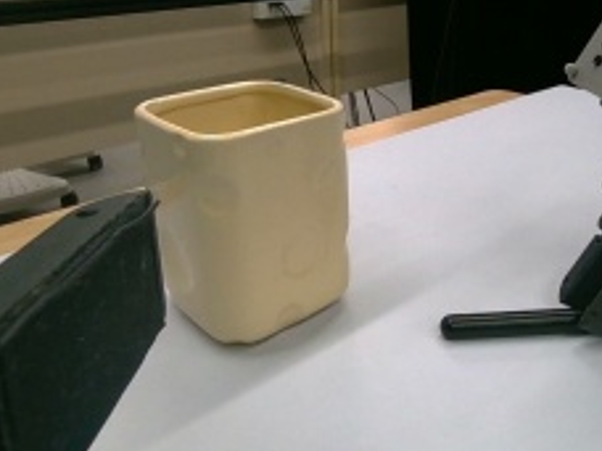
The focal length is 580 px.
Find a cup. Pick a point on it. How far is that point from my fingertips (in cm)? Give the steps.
Where the fingertips would meet: at (419, 213), depth ≈ 11.4 cm
Cup: at (252, 209), depth ≈ 24.7 cm
Ahead = object depth - fingertip depth = 24.7 - 11.4 = 13.3 cm
Right of the fingertips ≈ -6.1 cm
Down from the fingertips ≈ 0.7 cm
Distance = sqrt(ahead^2 + right^2 + down^2) = sqrt(13.3^2 + (-6.1)^2 + 0.7^2) = 14.6 cm
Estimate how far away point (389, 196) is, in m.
0.438
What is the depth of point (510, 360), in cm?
26.8
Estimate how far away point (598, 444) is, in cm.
22.3
